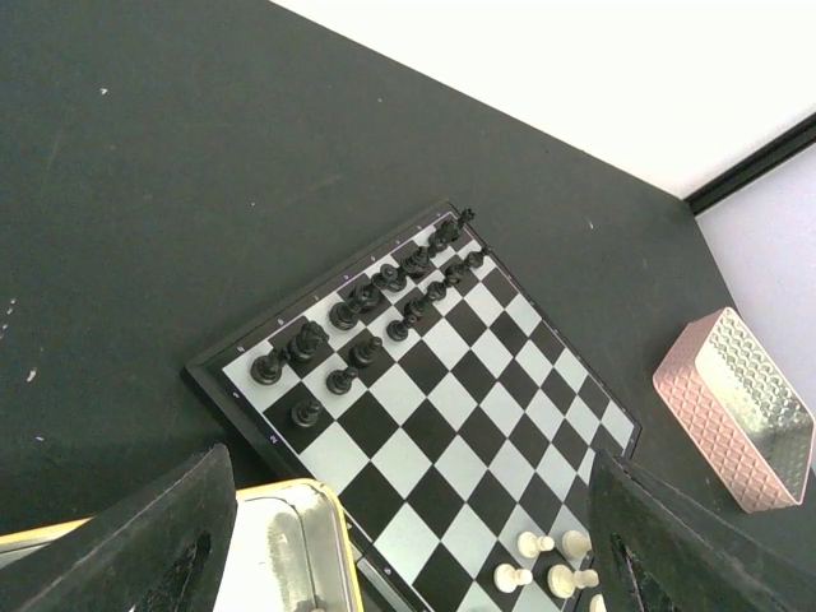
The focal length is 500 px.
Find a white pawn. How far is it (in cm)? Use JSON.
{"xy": [508, 579], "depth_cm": 30.6}
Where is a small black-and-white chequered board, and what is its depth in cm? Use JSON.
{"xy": [460, 443], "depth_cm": 33.9}
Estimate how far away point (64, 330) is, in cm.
25.7
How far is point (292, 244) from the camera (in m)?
0.36
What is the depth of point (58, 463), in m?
0.23
